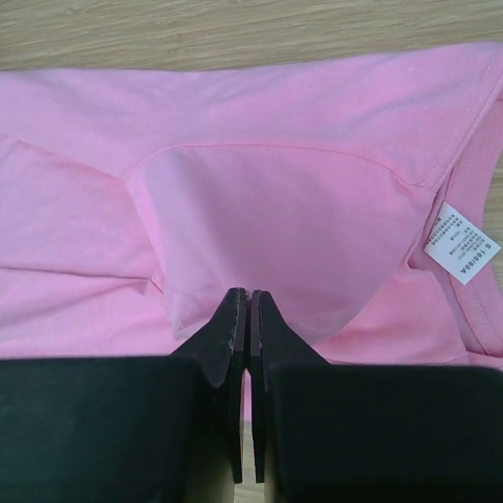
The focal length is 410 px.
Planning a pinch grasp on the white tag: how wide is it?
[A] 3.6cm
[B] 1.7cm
[A]

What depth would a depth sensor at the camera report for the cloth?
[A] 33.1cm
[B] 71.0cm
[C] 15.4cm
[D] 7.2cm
[A]

